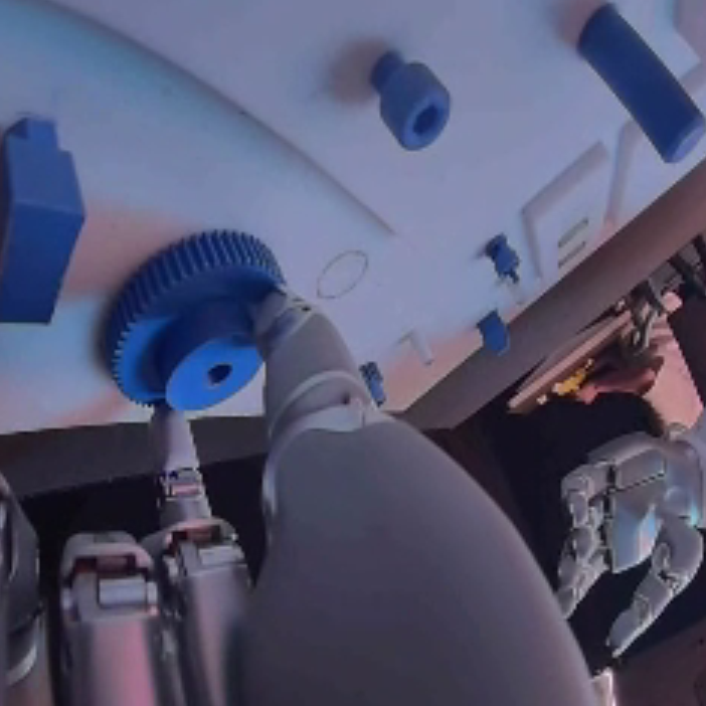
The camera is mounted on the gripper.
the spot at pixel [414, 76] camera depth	81 mm
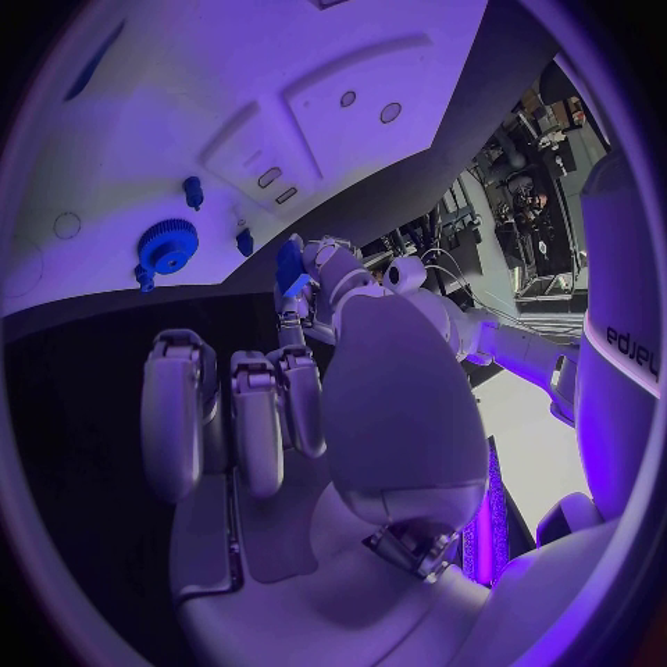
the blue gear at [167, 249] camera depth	126 mm
